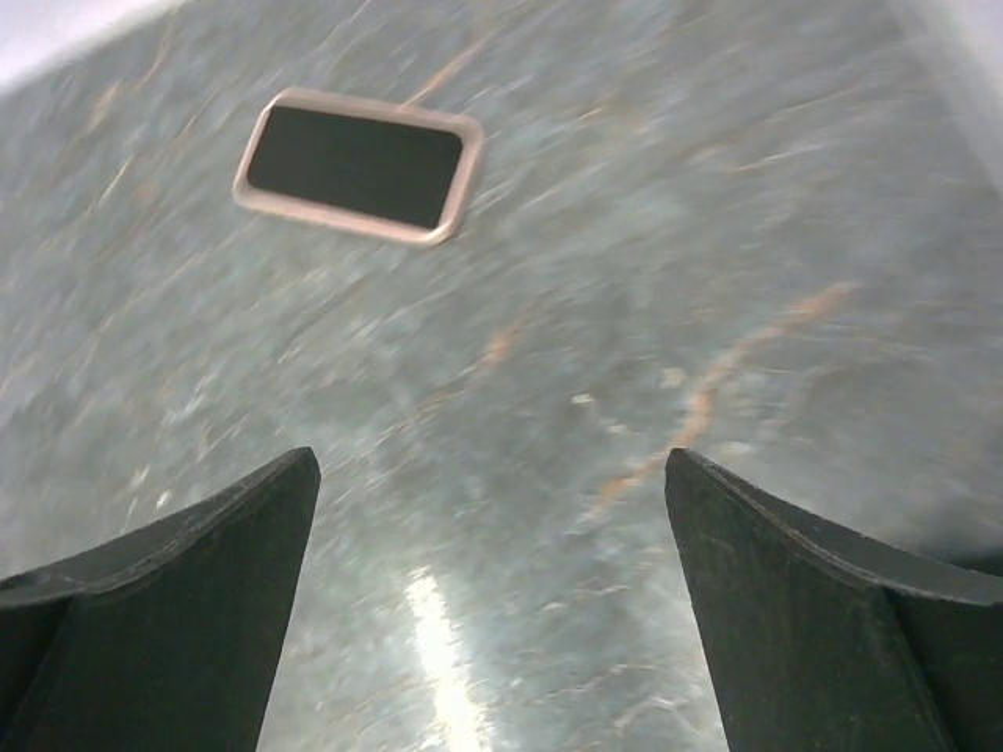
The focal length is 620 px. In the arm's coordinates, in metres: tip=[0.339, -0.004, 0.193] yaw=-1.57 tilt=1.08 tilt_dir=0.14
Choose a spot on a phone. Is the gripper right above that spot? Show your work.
Phone: pixel (347, 163)
Where the gripper would land: (583, 483)
Offset right in the image ~ -0.137 m
Offset up in the image ~ 0.196 m
Image right, in the arm's axes = (cos(yaw), sin(yaw)) = (cos(-1.57), sin(-1.57)) = (0.001, -1.000)
Image up, in the arm's axes = (-sin(yaw), cos(yaw)) = (1.000, 0.001)
Move = offset right * image right + offset up * image up = -0.137 * (0.001, -1.000) + 0.196 * (1.000, 0.001) = (0.196, 0.137) m
Goal = tip + move = (0.339, -0.004) + (0.196, 0.137) = (0.535, 0.133) m
Length of the move = sqrt(0.196**2 + 0.137**2) = 0.239 m
Lined up (within 0.02 m)? 0.239 >= 0.02, so no
